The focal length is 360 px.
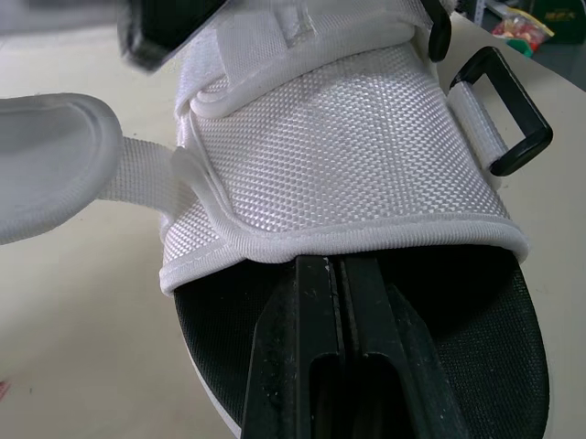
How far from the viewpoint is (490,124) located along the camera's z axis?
0.382ft

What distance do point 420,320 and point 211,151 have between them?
75mm

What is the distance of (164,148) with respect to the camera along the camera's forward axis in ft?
0.358

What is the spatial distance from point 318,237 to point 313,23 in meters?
0.068

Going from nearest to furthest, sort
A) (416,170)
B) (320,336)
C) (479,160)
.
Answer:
(320,336), (416,170), (479,160)

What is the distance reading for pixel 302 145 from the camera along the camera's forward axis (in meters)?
0.096

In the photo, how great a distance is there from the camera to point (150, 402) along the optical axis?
0.105 meters

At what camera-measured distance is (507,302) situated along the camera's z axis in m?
0.097

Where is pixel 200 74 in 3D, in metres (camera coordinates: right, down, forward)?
(-0.031, -0.048, 0.118)

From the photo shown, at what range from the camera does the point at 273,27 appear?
0.112m

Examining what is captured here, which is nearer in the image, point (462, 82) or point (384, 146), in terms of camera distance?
point (384, 146)

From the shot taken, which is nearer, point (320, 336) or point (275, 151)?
point (320, 336)

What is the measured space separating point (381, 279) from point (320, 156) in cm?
3.7

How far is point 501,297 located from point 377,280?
4.9 centimetres

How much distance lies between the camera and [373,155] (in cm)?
9.1

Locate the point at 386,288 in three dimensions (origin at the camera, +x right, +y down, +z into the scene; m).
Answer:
(0.018, 0.014, 0.072)

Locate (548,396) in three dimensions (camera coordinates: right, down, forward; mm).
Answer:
(63, 44, 88)

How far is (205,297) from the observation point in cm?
11.4

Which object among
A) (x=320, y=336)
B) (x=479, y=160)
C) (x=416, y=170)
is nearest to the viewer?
(x=320, y=336)

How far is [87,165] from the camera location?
0.302 ft

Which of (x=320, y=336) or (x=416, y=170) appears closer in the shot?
(x=320, y=336)

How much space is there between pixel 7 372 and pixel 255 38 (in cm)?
14.1

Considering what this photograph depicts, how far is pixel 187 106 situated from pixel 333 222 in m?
0.070
